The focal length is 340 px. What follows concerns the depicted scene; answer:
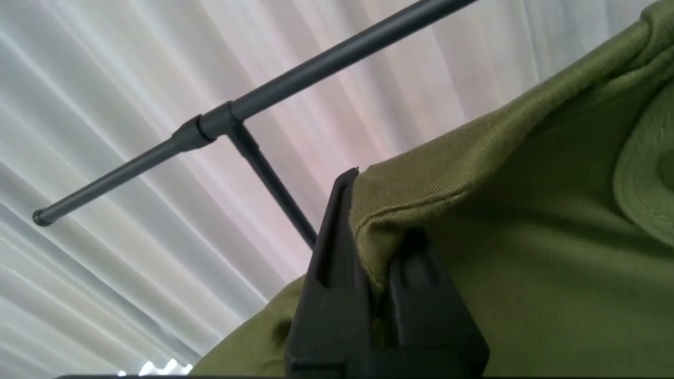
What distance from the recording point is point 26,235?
124.1cm

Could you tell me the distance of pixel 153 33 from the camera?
0.835 meters

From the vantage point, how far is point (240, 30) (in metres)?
0.827

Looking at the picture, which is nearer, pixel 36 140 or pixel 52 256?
pixel 36 140

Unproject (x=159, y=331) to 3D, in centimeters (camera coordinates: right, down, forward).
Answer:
(-82.4, 65.5, 159.3)

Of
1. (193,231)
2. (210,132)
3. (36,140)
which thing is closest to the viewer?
(210,132)

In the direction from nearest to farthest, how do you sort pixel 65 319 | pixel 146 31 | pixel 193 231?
pixel 146 31 → pixel 193 231 → pixel 65 319

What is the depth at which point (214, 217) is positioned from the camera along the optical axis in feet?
4.105

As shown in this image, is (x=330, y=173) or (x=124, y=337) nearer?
(x=330, y=173)

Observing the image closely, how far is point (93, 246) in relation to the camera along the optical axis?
1.290 m

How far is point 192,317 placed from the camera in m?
1.556

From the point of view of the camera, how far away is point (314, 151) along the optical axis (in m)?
1.112

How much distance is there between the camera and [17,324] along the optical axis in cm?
155.9

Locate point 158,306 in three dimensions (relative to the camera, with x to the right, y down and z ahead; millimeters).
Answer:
(-783, 511, 1506)

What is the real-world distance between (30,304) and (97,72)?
1238 millimetres

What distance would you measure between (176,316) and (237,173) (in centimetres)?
85.3

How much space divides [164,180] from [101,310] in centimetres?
83.7

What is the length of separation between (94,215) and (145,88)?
0.567 meters

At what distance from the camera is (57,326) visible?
5.207 ft

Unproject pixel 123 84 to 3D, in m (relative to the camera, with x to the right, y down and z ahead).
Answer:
(-0.575, -0.294, 0.920)

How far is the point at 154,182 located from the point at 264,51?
60.1 cm

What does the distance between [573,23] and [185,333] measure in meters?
1.877
